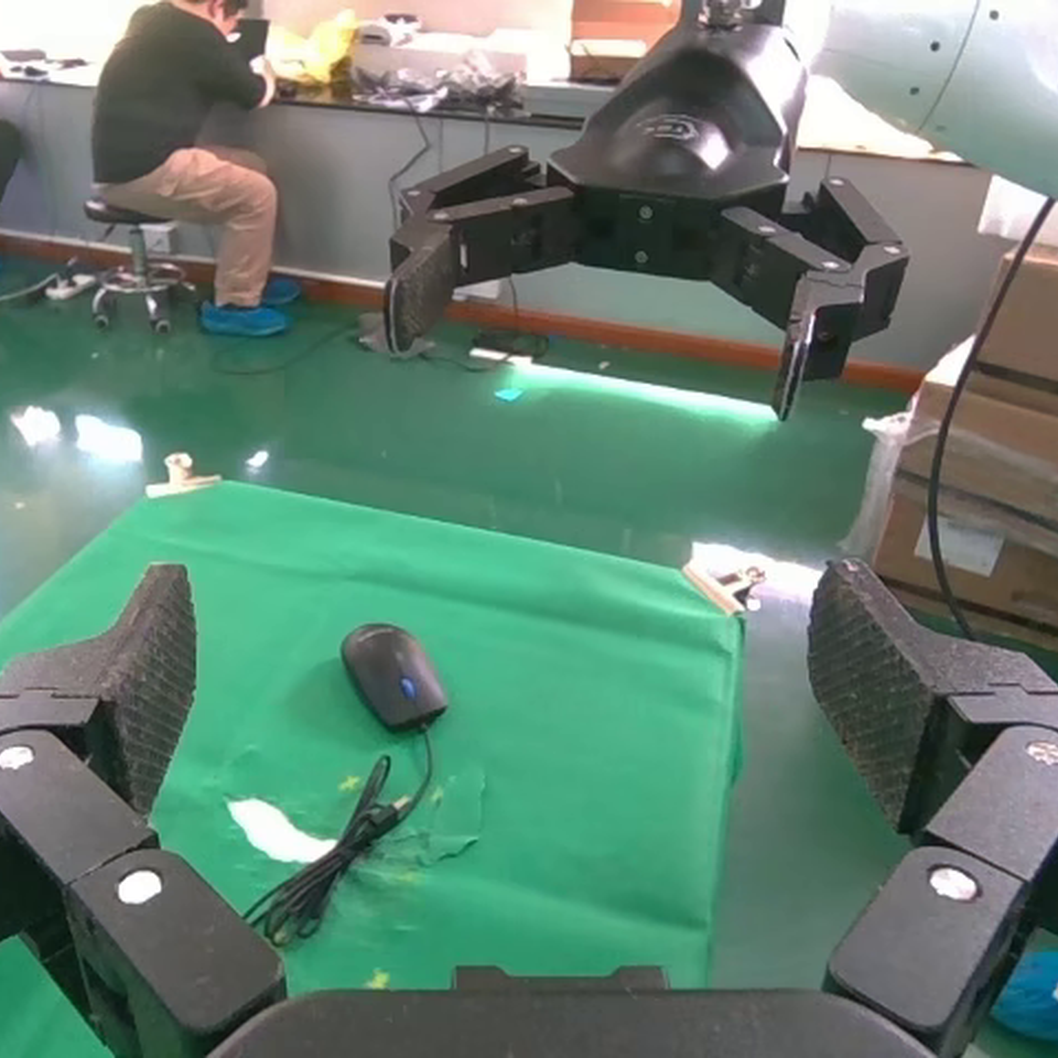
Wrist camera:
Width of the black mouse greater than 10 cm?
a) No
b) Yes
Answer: a)
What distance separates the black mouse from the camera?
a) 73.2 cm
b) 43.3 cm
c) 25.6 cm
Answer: a)
